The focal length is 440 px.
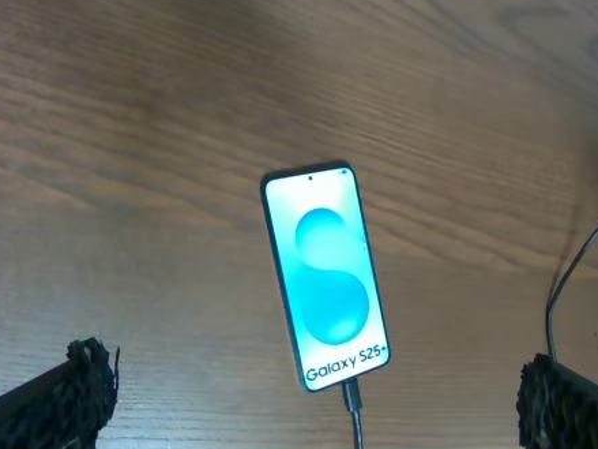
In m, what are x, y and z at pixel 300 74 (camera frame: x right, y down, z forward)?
(0.001, -0.113, 0.336)

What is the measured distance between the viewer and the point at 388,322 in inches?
13.92

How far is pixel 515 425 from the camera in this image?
401 mm

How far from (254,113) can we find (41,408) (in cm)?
26.4

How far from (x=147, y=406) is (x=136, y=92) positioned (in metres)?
0.200

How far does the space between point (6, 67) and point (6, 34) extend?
1.9 centimetres

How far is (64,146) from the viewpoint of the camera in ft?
0.891

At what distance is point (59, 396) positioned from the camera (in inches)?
3.36

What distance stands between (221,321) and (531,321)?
301 millimetres

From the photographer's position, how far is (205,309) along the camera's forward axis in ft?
0.979

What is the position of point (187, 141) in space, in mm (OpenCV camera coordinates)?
(-74, -56, 300)

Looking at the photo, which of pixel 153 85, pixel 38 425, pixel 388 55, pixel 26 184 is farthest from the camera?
pixel 388 55

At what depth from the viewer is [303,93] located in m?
0.335

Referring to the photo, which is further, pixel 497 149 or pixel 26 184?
pixel 497 149

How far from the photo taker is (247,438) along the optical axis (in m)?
0.304

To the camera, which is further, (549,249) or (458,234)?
(549,249)

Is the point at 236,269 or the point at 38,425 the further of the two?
the point at 236,269

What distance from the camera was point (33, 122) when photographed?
10.48 inches

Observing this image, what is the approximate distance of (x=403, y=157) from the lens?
368 millimetres

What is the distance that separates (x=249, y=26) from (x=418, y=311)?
0.259 meters

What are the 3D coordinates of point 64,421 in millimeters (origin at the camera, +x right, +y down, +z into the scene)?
(-45, 38, 87)

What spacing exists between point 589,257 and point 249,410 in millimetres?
385

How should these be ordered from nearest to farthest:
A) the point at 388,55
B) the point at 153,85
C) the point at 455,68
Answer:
the point at 153,85
the point at 388,55
the point at 455,68
